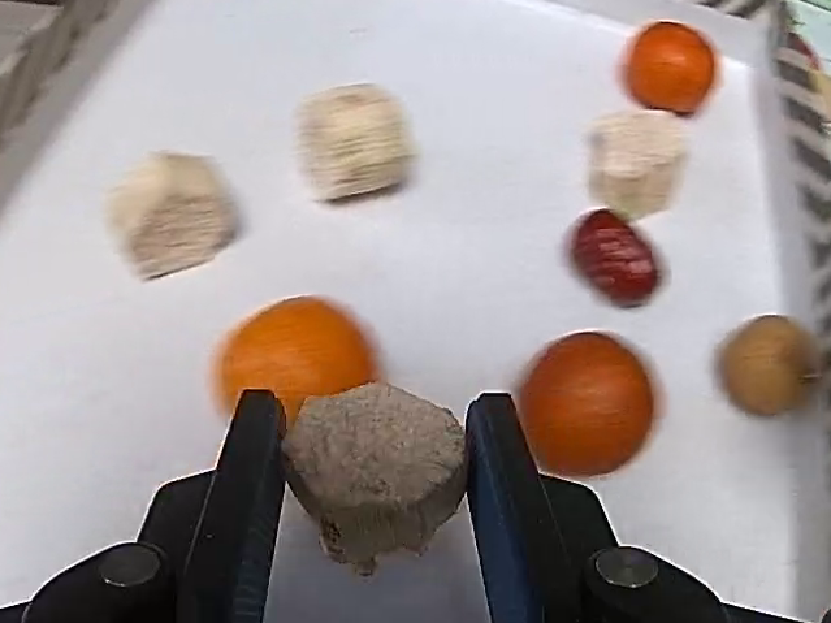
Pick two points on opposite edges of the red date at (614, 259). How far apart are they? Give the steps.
Actual size ≈ 2.8 cm
Endpoints: (577, 222), (652, 297)
Apparent size = √((652 − 577)² + (297 − 222)²) = 106 px
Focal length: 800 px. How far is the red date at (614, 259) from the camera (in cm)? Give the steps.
Distance = focal length × actual size / apparent size = 800 × 2.8 / 106 = 21.1 cm
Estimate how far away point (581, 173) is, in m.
0.236
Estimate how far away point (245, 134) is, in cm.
23.0
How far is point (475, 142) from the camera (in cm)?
23.9
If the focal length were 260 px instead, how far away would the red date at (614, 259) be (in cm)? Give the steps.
Distance = focal length × actual size / apparent size = 260 × 2.8 / 106 = 6.9 cm
